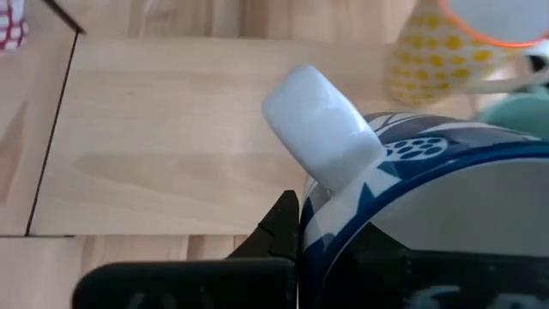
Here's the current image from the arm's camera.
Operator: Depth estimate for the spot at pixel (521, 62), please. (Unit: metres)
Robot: Roughly 0.358 m
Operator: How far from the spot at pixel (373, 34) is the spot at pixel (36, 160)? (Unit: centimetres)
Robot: Roughly 41.4 cm
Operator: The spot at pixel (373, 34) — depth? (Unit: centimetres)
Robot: Roughly 35.8 cm
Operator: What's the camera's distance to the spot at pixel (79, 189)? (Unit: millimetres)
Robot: Roughly 237 mm
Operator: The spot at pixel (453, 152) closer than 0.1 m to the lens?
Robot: Yes
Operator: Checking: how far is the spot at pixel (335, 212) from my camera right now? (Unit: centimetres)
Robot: Roughly 7.3 cm
